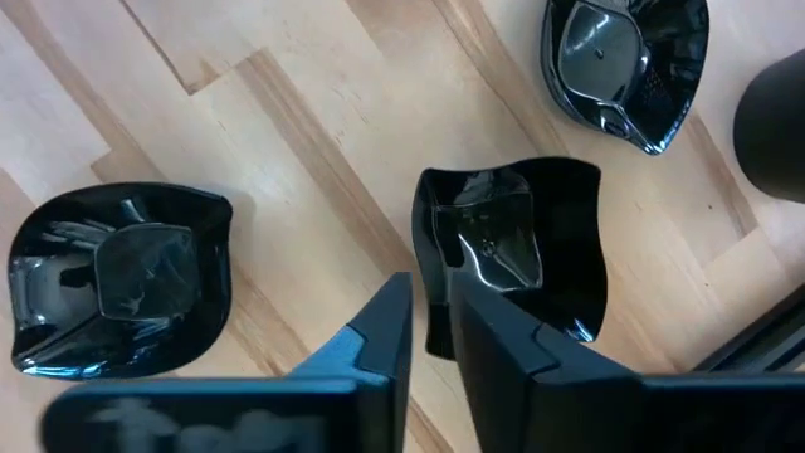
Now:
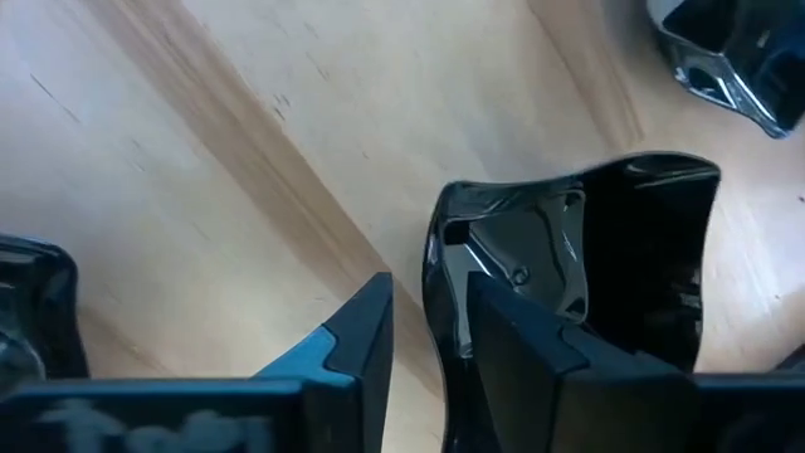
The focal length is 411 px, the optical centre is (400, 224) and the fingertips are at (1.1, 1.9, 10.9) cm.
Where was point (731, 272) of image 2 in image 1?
[661, 263]
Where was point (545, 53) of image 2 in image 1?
[496, 105]
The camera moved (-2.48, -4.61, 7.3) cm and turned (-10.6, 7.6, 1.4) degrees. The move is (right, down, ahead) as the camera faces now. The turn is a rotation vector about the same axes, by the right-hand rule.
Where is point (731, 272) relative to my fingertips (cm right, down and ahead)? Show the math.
Same point in image 1: (661, 263)
Lens distortion: small
Corrected for the turn = (661, 263) rotated by (10.6, -7.6, -1.4) degrees = (590, 181)
Disparity in x = 590 − 731 = -141 px
Pixels from centre = 590 − 400 = 190 px
Depth = (focal length × move right − pixels from centre × move ahead) / disparity = (411 × (-2.48) − 190 × 7.3) / (-141) = (-1019.28 − 1387) / (-141) = -2406.28 / (-141) = 17.1 cm
Right of the camera ≈ 14.0 cm
Down from the camera ≈ 2.0 cm
Offset = (right, down, depth) − fingertips = (14.0, 2.0, 17.1) − (1.1, 1.9, 10.9) = (12.9, 0.1, 6.2) cm
Is that point where the fingertips would close? no
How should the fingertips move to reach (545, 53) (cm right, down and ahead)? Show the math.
Same point in image 1: (496, 105)
Lens distortion: small
Corrected for the turn = (496, 105) rotated by (10.6, -7.6, -1.4) degrees = (441, 19)
Disparity in x = 441 − 545 = -104 px
Pixels from centre = 441 − 400 = 41 px
Depth = (focal length × move right − pixels from centre × move ahead) / disparity = (411 × (-2.48) − 41 × 7.3) / (-104) = (-1019.28 − 299.3) / (-104) = -1318.58 / (-104) = 12.7 cm
Right of the camera = (x − centre x) × depth / focal length = (545 − 400) × 12.7 / 411 = 4.5 cm
Down from the camera = (y − centre y) × depth / focal length = (53 − 224) × 12.7 / 411 = -5.3 cm
Offset = (right, down, depth) − fingertips = (4.5, -5.3, 12.7) − (1.1, 1.9, 10.9) = (3.4, -7.2, 1.8) cm
Is that point where the fingertips would close? no
